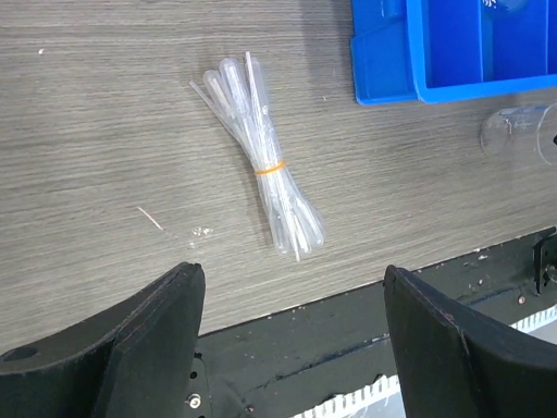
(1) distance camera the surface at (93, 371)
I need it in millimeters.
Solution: 70 mm.
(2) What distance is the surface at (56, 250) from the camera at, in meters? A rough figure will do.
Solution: 0.29 m.
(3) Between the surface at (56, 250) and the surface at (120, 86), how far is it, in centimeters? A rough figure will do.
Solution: 12 cm.
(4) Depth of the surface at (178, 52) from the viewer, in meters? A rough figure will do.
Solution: 0.30 m.
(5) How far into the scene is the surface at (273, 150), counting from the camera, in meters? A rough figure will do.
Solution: 0.32 m.
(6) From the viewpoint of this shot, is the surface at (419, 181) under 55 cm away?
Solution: Yes.
